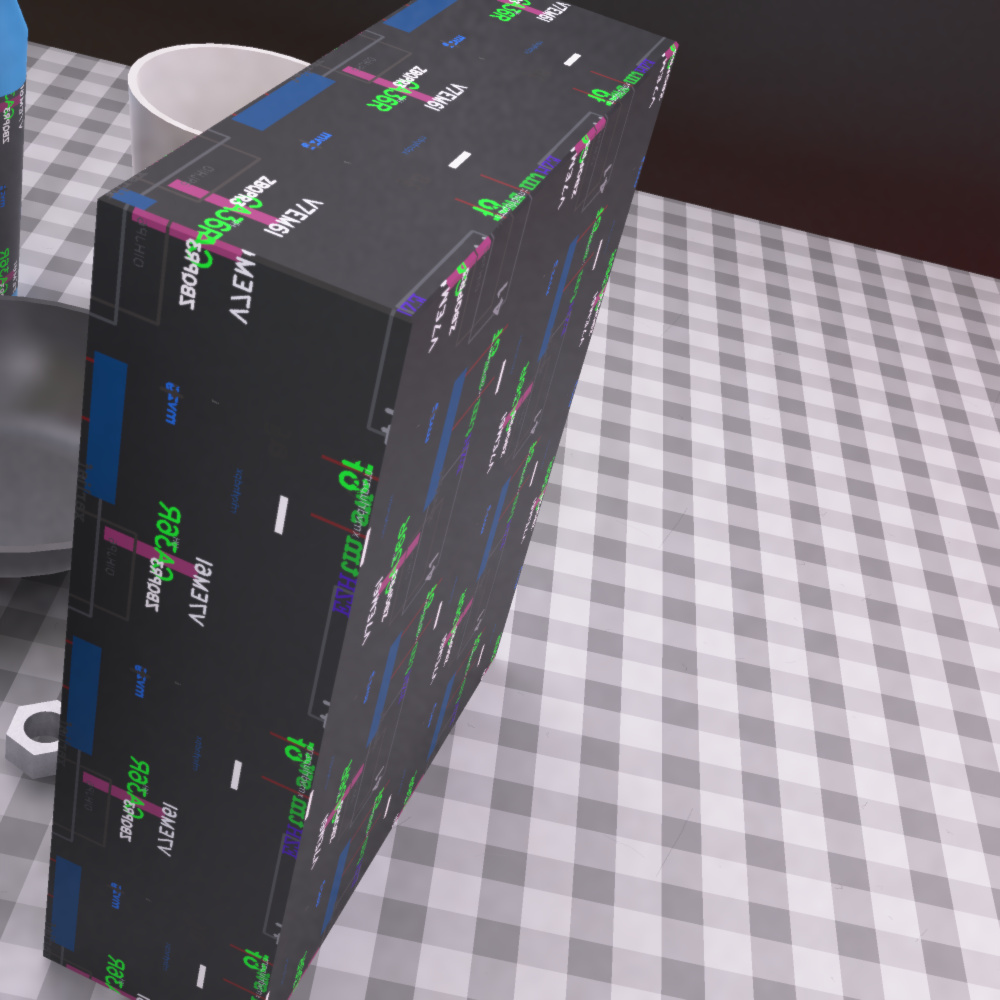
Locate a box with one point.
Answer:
(320, 469)

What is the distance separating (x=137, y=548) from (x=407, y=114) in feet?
0.344

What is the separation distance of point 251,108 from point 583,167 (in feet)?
0.248

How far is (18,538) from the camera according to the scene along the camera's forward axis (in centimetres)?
51.1

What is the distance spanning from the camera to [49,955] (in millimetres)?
395

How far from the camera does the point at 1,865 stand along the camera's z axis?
415mm

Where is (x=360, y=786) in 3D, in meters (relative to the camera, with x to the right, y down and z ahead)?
(-0.034, 0.070, 0.380)

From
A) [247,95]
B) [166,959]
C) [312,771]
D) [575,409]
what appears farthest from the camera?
[575,409]

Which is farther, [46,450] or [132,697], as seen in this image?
[46,450]

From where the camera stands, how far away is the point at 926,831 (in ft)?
1.649

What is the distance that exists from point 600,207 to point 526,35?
0.045m

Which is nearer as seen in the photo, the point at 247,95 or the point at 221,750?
the point at 221,750

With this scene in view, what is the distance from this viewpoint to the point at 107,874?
1.208 feet

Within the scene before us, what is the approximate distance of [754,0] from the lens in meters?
0.878

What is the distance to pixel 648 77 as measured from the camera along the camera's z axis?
373mm

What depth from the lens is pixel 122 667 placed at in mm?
329

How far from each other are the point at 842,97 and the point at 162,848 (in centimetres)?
69.1

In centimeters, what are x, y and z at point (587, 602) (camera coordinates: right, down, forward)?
(3.1, 3.7, 55.6)
